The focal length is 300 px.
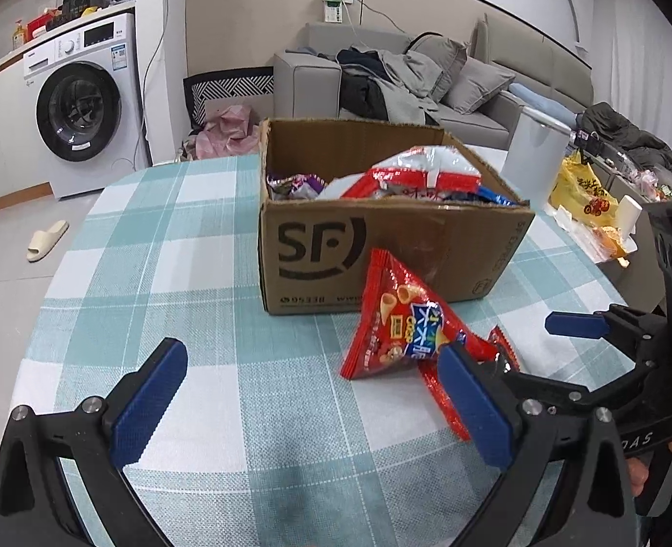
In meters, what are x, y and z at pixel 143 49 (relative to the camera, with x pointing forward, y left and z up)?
(0.945, 0.938, 1.109)

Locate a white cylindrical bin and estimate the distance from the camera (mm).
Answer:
[534, 168], 674 mm

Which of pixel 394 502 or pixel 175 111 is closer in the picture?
pixel 394 502

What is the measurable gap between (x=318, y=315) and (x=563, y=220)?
0.834m

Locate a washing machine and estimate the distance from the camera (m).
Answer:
[81,110], 1.023 m

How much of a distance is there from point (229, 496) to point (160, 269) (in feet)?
0.824

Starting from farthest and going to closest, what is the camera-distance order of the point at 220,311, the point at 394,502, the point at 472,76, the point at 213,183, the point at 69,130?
1. the point at 472,76
2. the point at 69,130
3. the point at 213,183
4. the point at 220,311
5. the point at 394,502

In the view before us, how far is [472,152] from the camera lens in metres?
0.306

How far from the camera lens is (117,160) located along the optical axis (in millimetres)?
1283

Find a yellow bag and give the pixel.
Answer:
[583, 193]

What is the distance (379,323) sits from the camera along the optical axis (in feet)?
0.729

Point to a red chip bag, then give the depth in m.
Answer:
(393, 334), 0.215 m

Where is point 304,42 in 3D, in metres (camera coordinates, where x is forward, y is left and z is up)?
(1.574, 0.180, 1.551)

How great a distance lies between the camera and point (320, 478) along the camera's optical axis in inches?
7.03

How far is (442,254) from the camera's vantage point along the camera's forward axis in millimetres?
247

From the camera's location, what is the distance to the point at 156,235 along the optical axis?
0.341 metres

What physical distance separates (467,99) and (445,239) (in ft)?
6.180

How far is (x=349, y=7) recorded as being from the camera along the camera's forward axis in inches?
56.53

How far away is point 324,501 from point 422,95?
179.6 cm

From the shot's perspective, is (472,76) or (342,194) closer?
(342,194)

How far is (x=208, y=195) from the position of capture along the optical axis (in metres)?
0.416

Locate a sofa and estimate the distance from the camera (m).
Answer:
[468, 122], 1.456 m

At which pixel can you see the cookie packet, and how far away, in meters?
(500, 344), 0.229 meters
